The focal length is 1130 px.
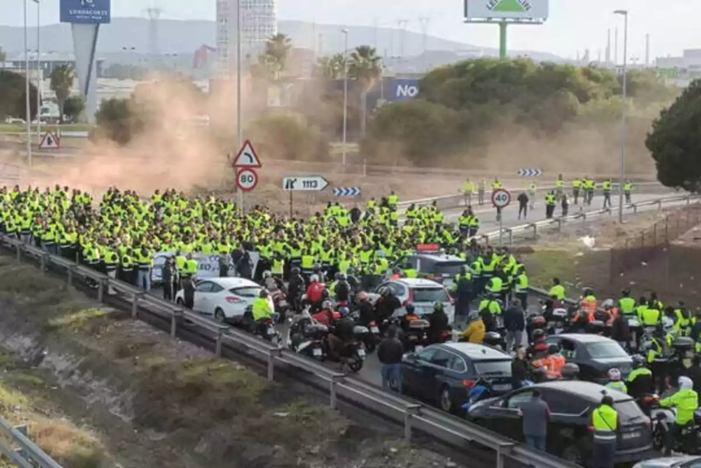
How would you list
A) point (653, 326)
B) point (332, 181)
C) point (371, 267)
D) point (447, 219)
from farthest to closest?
point (332, 181), point (447, 219), point (371, 267), point (653, 326)

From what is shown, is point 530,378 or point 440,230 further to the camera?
point 440,230

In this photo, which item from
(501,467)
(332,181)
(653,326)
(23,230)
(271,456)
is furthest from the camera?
(332,181)

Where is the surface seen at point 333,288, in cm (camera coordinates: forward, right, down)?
(2436, -36, 117)

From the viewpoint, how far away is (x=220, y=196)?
58.7 meters

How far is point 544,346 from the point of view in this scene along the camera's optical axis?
18328 millimetres

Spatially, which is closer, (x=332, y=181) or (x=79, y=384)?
(x=79, y=384)

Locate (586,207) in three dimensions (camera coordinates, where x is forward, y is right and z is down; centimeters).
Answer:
(5328, 1112, -125)

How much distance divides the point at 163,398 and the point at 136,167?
55.4 metres

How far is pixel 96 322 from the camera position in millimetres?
23312

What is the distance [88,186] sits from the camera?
64750 millimetres

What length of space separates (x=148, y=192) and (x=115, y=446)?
49.2 meters

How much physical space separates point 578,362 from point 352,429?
185 inches

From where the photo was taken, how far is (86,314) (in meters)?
23.9

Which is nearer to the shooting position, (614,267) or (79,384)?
(79,384)

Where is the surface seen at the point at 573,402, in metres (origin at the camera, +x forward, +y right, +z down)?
(14.42, 2.84, 2.15)

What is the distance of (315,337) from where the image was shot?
65.9 feet

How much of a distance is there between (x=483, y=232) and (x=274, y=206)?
14.7m

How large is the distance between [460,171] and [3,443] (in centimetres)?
6750

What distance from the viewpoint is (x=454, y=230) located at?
3550cm

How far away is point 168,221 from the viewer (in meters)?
32.9

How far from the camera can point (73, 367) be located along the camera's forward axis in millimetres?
21578

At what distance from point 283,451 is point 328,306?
6.37 meters
